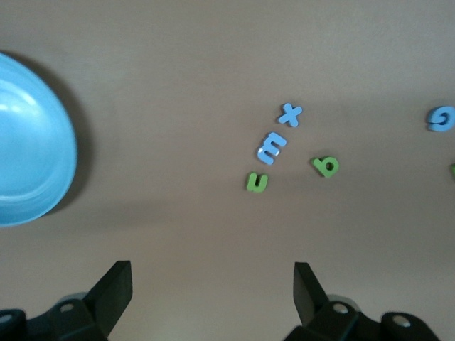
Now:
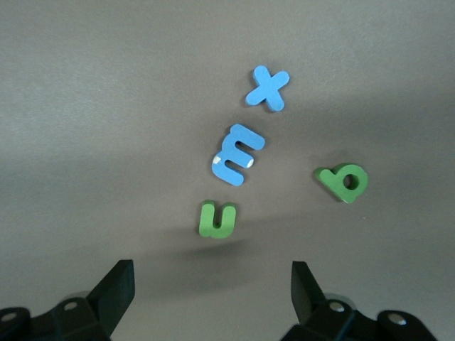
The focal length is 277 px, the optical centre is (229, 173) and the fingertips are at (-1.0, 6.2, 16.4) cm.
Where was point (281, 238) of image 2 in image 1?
[290, 194]
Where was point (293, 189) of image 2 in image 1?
[298, 168]
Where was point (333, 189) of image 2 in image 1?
[319, 169]
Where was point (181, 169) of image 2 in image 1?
[240, 154]
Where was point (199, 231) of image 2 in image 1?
[247, 188]
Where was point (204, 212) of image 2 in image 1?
[250, 177]
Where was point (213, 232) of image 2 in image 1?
[254, 188]
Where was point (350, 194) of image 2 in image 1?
[329, 172]
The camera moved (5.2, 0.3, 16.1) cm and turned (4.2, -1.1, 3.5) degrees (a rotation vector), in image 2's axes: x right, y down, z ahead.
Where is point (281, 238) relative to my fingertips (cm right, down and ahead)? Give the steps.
In image 1: (290, 194)
Lens distortion: small
Without the rotation = (290, 194) rotated by (-4.2, 1.1, -3.5) degrees = (298, 211)
Parallax in y = 211 − 238 = -27 px
Pixels from centre = 211 − 173 = 38 px
Depth = (focal length × move down − pixels from centre × move ahead) / parallax = (277 × 0.3 − 38 × 16.1) / (-27) = (83.1 − 611.8) / (-27) = -528.7 / (-27) = 19.6 cm
Right of the camera = (x − centre x) × depth / focal length = (281 − 229) × 19.6 / 277 = 3.7 cm
Down from the camera = (y − centre y) × depth / focal length = (238 − 173) × 19.6 / 277 = 4.6 cm
From the fingertips = (right, down, depth) − fingertips = (3.7, 4.6, 19.6) − (-1.0, 6.2, 16.4) = (4.7, -1.6, 3.2) cm
Would closing now pinch that exact spot? no
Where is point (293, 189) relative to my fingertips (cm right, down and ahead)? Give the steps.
In image 1: (298, 168)
Lens distortion: small, but the parallax is too slight for a reliable depth
Depth by eye ≈ 19.1 cm
Right of the camera = (x − centre x) × depth / focal length = (293 − 229) × 19.1 / 277 = 4.4 cm
Down from the camera = (y − centre y) × depth / focal length = (189 − 173) × 19.1 / 277 = 1.1 cm
From the fingertips = (right, down, depth) − fingertips = (4.4, 1.1, 19.1) − (-1.0, 6.2, 16.4) = (5.4, -5.1, 2.7) cm
Would closing now pinch that exact spot? no
